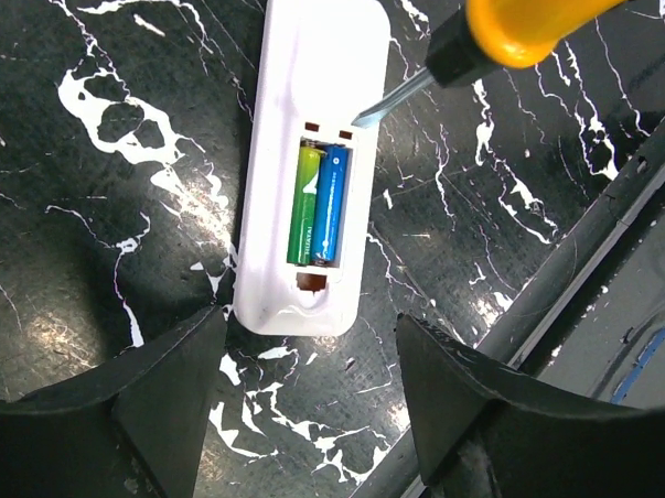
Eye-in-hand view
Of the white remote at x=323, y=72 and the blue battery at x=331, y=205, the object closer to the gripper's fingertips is the blue battery.
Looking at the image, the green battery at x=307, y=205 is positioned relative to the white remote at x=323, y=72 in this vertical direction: down.
